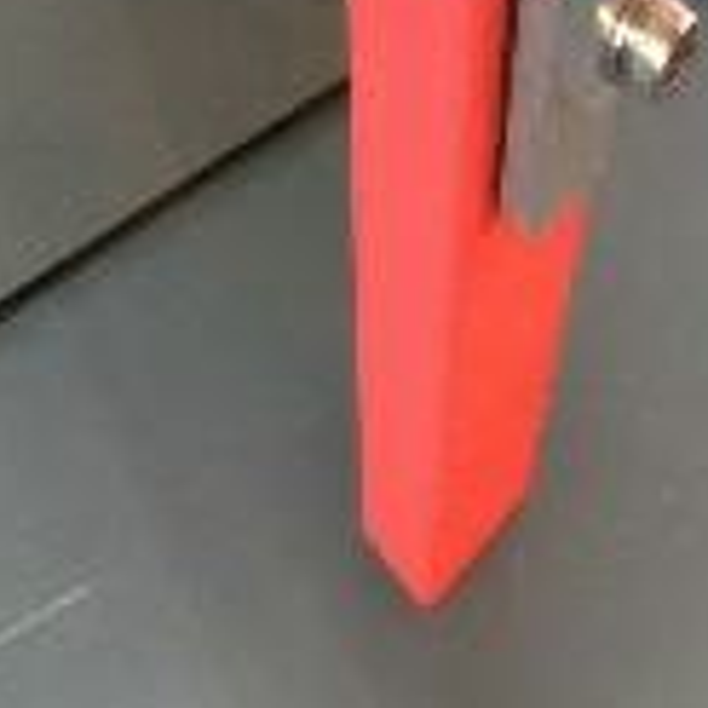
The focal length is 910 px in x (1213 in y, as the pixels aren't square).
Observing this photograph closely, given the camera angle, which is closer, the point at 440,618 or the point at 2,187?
the point at 440,618

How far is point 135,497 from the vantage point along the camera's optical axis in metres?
0.25

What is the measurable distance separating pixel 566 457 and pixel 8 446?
15.5cm

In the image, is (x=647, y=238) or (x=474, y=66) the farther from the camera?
(x=647, y=238)

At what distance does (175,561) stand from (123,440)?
0.03 meters

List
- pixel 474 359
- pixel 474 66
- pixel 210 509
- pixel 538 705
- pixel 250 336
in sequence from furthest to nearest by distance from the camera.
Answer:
pixel 250 336 → pixel 210 509 → pixel 538 705 → pixel 474 359 → pixel 474 66

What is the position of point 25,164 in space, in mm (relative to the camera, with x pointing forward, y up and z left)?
(263, 41, 94)

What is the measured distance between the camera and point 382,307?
0.17m

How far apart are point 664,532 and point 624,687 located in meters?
0.04

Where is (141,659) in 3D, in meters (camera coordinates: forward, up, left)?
(0.231, -0.056, 0.052)

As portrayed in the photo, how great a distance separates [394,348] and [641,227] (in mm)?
142

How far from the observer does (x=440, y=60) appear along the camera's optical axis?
0.12 meters

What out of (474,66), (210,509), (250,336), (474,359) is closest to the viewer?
(474,66)

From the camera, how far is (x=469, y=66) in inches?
4.76

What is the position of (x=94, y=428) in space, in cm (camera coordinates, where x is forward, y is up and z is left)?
(25.8, -1.5, 7.2)

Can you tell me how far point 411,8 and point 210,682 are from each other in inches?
5.84

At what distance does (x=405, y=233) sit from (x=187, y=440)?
0.398ft

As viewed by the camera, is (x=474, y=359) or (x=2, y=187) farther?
(x=2, y=187)

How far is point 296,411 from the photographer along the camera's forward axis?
259 mm

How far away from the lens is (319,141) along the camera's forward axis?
0.30 meters

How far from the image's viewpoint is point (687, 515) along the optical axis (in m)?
0.24

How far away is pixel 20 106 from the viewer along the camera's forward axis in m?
0.26

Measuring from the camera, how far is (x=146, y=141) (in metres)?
0.28
